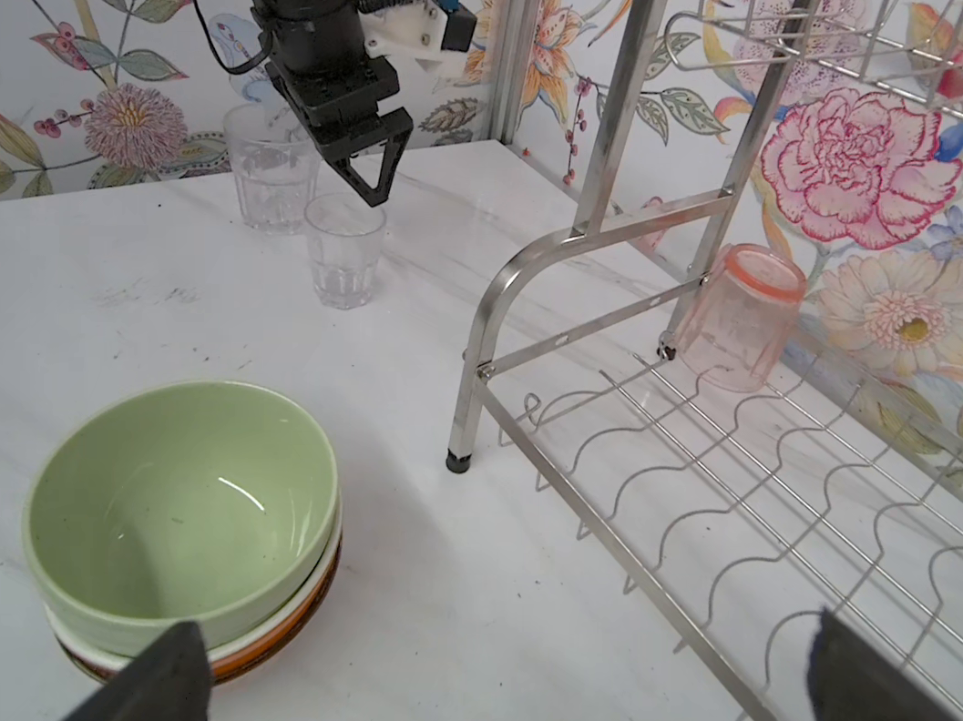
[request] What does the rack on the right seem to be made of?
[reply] Shiny metal
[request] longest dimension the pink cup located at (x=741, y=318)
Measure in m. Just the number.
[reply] 0.093
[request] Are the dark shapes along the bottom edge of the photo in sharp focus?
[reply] No, the dark shapes at the bottom edge are blurry.
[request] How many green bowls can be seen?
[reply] One green bowl
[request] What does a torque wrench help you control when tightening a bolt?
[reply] How much twisting force is applied
